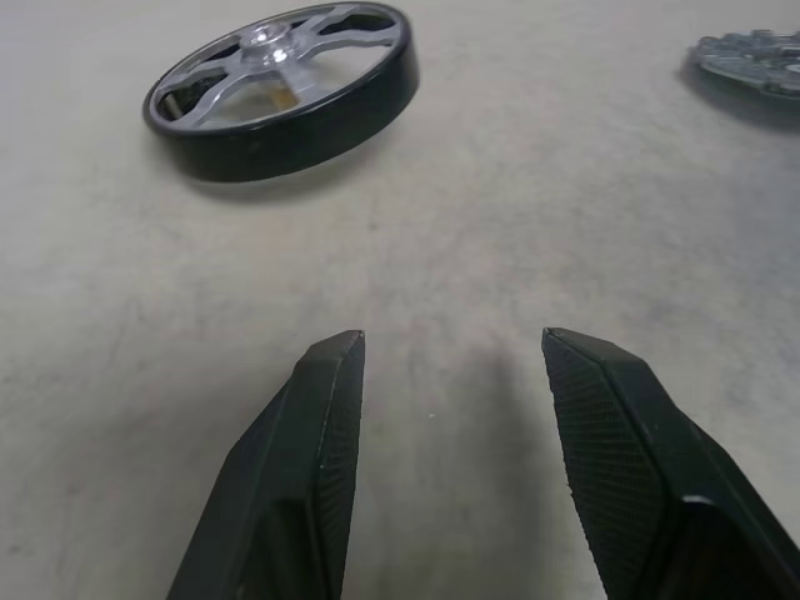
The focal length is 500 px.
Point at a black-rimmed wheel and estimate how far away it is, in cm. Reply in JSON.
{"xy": [248, 109], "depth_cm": 17.3}
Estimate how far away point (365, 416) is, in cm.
11.2
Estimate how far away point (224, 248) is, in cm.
14.6
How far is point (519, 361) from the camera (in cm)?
12.3
